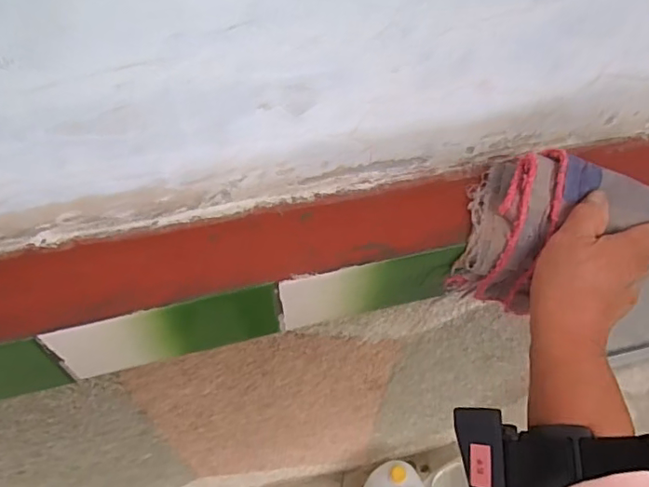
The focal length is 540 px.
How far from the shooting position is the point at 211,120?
12.43 inches

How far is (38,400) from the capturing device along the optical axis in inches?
21.19

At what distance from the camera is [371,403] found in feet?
2.72

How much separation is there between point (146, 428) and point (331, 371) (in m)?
0.25

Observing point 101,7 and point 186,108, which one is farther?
point 186,108

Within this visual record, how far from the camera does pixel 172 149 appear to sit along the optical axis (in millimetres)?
326

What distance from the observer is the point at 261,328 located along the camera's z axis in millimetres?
404

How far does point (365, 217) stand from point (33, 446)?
0.51 m

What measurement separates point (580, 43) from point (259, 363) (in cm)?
43.6

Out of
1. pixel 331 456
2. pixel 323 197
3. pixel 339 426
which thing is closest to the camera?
pixel 323 197

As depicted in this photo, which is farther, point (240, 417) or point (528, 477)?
point (240, 417)

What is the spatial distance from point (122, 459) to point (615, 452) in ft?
2.16

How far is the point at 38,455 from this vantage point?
65.8cm

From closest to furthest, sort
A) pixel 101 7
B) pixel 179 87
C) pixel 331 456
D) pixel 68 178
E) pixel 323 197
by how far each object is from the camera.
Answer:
pixel 101 7 < pixel 179 87 < pixel 68 178 < pixel 323 197 < pixel 331 456

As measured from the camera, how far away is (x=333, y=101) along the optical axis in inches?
12.83

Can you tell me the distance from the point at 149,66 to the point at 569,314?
280mm

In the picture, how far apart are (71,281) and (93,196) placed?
0.06 metres

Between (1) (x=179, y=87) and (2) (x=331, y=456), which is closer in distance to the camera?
(1) (x=179, y=87)

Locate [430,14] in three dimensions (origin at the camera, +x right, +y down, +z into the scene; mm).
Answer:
(58, -125, 293)

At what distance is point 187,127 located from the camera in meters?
0.31

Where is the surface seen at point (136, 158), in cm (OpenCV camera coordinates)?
(-11.5, -5.2, 32.4)

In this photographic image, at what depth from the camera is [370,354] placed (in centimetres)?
66.3

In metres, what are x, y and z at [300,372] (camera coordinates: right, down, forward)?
(-0.029, 0.153, 0.649)
